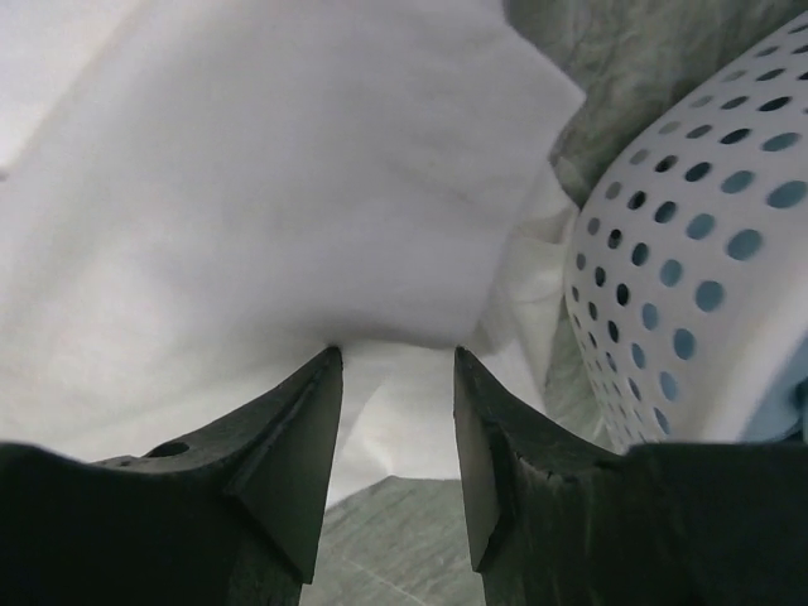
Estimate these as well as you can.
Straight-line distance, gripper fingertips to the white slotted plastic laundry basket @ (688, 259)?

8.2 cm.

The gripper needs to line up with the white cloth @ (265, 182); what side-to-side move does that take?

Left 3.3 cm.

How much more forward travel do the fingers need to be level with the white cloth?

2.4 cm.

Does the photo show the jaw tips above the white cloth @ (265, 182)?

No.

